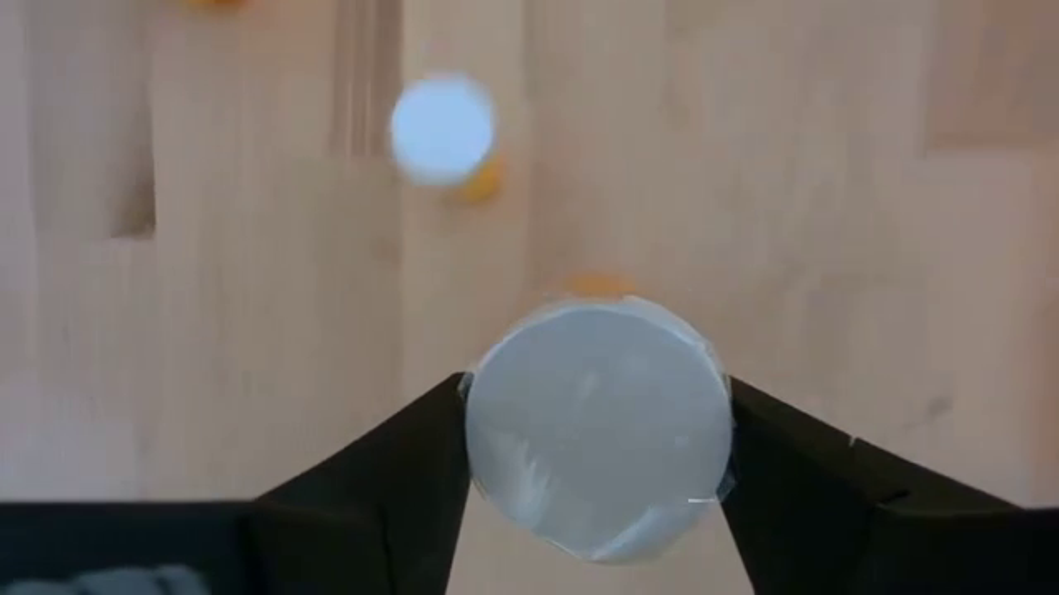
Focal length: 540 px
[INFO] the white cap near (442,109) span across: 2.6 centimetres
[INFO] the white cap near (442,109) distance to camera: 13.3 centimetres
